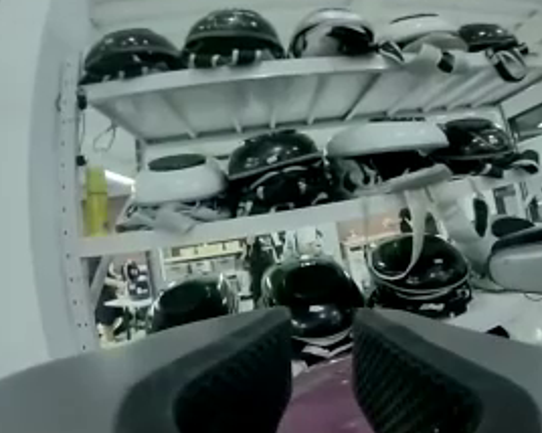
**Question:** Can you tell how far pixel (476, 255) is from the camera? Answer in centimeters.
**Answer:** 96.7

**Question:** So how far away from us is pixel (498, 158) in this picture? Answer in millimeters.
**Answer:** 762

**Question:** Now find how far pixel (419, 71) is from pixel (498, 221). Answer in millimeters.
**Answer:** 653

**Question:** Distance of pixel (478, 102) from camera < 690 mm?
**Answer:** No.

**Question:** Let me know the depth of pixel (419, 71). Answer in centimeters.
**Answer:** 75.9

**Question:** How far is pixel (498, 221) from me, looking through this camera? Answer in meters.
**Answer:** 0.961

